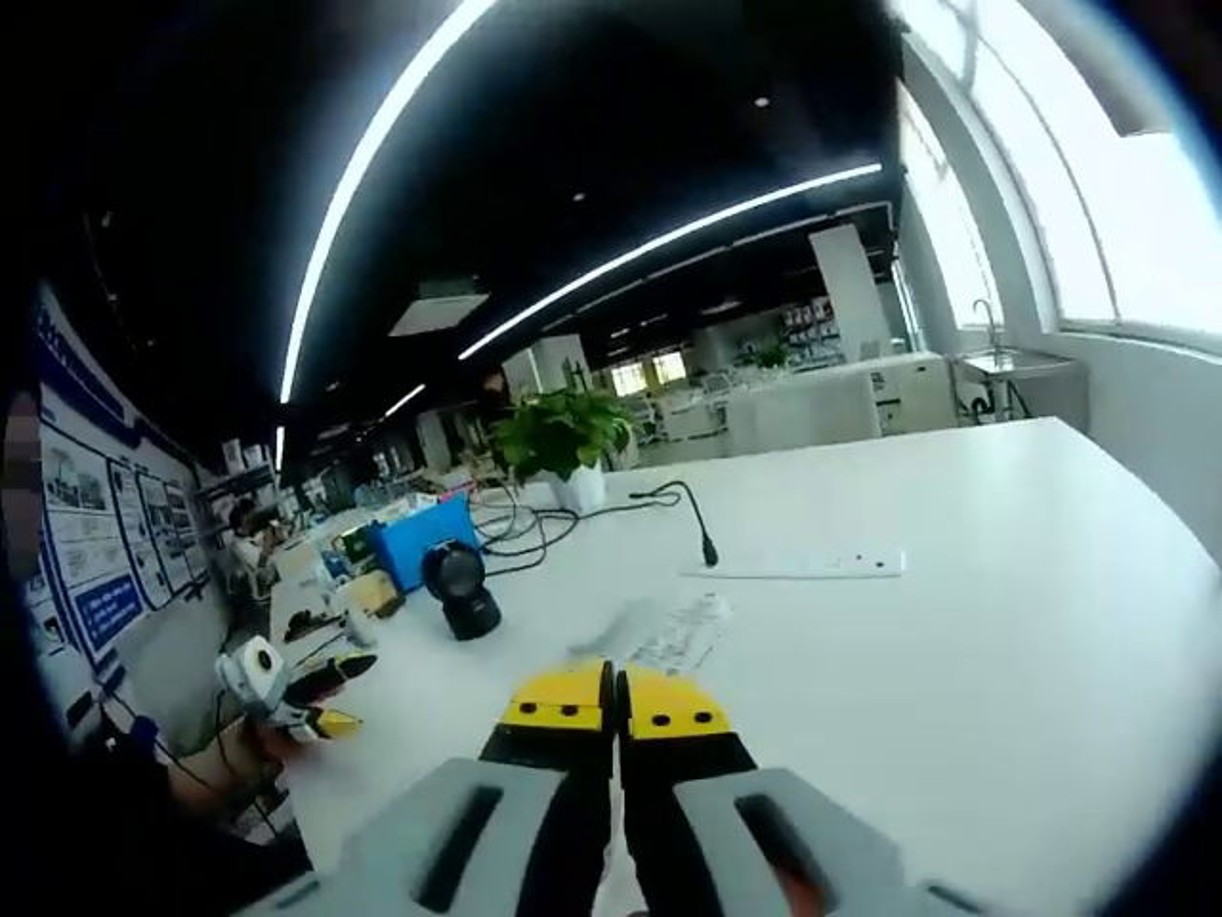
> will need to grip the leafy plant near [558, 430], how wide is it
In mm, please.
Approximately 210 mm.
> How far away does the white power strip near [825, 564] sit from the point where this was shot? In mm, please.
Approximately 443 mm.
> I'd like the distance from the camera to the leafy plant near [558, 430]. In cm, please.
Approximately 93.3 cm.
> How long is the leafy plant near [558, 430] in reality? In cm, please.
Approximately 33.1 cm.
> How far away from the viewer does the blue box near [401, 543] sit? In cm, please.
Approximately 72.7 cm.
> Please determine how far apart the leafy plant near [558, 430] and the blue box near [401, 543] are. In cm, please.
Approximately 43.8 cm.
